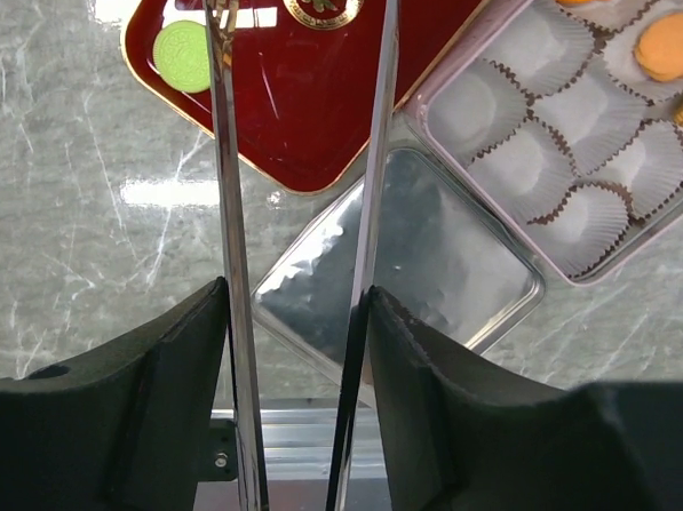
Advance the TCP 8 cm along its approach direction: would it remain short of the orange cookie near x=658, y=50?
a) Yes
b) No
a
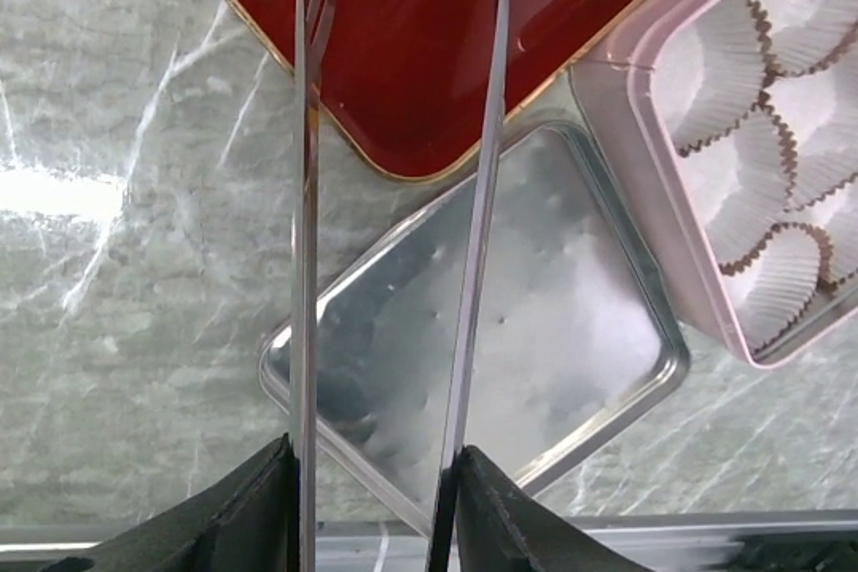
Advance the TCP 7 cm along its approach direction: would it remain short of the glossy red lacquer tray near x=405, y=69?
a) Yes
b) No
a
